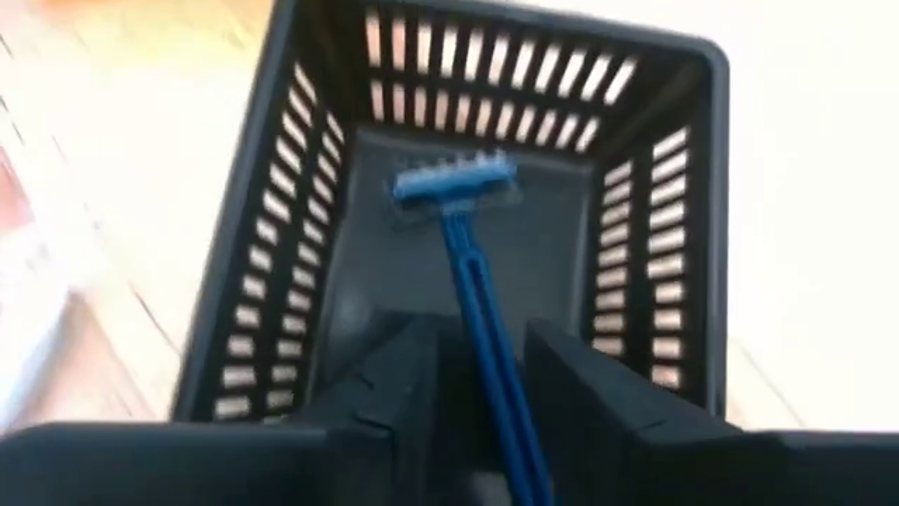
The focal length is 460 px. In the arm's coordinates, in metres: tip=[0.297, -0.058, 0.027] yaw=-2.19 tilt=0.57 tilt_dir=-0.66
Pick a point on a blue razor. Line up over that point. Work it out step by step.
Blue razor: at (464, 253)
Going straight down, the gripper lands at: (476, 338)
Offset right in the picture ≈ -0.004 m
Offset up in the picture ≈ 0.026 m
Picture right, in the arm's axes = (cos(yaw), sin(yaw)) = (cos(-2.19), sin(-2.19)) = (-0.580, -0.814)
Picture up, in the arm's axes = (-sin(yaw), cos(yaw)) = (0.814, -0.580)
Move = offset right × picture right + offset up × picture up = -0.004 × (-0.580, -0.814) + 0.026 × (0.814, -0.580) = (0.023, -0.012) m
New position = tip + move = (0.297, -0.058) + (0.023, -0.012) = (0.320, -0.070) m
Distance to move = √(0.023² + (-0.012)²) = 0.026 m
Lined up before the move (within 0.02 m)? 0.026 ≥ 0.02, so no
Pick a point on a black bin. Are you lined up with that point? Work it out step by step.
Black bin: at (283, 283)
Going straight down, the gripper lands at: (476, 338)
Offset right in the picture ≈ -0.053 m
Offset up in the picture ≈ 0.012 m
Picture right, in the arm's axes = (cos(yaw), sin(yaw)) = (cos(-2.19), sin(-2.19)) = (-0.580, -0.814)
Picture up, in the arm's axes = (-sin(yaw), cos(yaw)) = (0.814, -0.580)
Move = offset right × picture right + offset up × picture up = -0.053 × (-0.580, -0.814) + 0.012 × (0.814, -0.580) = (0.041, 0.036) m
New position = tip + move = (0.297, -0.058) + (0.041, 0.036) = (0.338, -0.022) m
Distance to move = √(0.041² + 0.036²) = 0.055 m
Lined up (within 0.02 m)? 0.055 ≥ 0.02, so no
